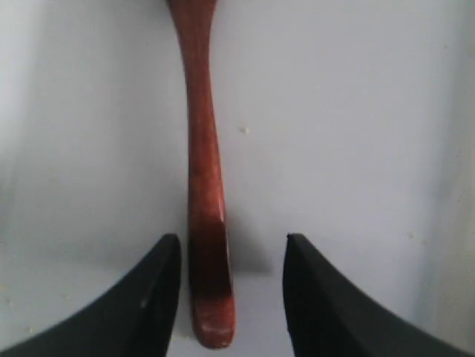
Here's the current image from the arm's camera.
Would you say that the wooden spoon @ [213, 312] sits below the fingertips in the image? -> yes
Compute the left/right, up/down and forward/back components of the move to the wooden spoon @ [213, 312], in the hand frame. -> 0.7 cm left, then 2.2 cm down, then 0.1 cm forward
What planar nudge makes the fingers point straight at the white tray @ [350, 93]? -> 4.3 cm right, then 4.9 cm up
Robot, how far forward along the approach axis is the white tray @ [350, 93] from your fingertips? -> about 3.2 cm
